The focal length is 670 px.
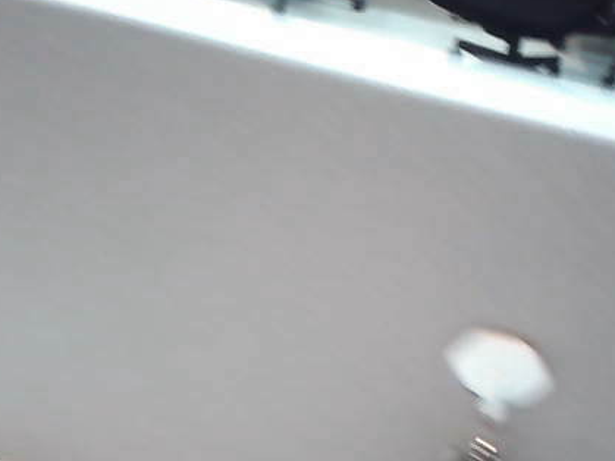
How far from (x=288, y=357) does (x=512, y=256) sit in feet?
0.360

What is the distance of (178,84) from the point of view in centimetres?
20.6

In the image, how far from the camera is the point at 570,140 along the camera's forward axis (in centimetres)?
17.3

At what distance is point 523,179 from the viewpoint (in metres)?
0.184

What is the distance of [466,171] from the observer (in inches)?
7.46

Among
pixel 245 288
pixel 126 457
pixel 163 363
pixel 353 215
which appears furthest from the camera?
pixel 126 457

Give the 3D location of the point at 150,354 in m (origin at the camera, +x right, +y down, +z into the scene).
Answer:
(-0.070, 0.056, 0.304)

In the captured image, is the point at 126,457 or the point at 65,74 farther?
the point at 126,457

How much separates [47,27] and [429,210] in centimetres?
12.6

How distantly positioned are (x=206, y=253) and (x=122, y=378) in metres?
0.110

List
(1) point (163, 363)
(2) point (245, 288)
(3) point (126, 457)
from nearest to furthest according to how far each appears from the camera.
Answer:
1. (2) point (245, 288)
2. (1) point (163, 363)
3. (3) point (126, 457)

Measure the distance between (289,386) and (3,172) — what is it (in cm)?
13.8

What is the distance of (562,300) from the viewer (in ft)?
0.682

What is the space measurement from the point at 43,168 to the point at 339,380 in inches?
5.43

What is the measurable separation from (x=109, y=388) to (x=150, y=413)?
2.3 centimetres

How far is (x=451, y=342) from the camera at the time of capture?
238 mm

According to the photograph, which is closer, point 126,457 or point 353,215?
point 353,215

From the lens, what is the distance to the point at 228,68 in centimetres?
19.7

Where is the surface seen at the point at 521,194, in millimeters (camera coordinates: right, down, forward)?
(61, -10, 187)

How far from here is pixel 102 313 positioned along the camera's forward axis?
29.6cm

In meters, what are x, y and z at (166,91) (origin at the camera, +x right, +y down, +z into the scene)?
(-0.042, -0.042, 0.210)

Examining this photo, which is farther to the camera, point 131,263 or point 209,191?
point 131,263

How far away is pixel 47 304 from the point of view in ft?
1.004
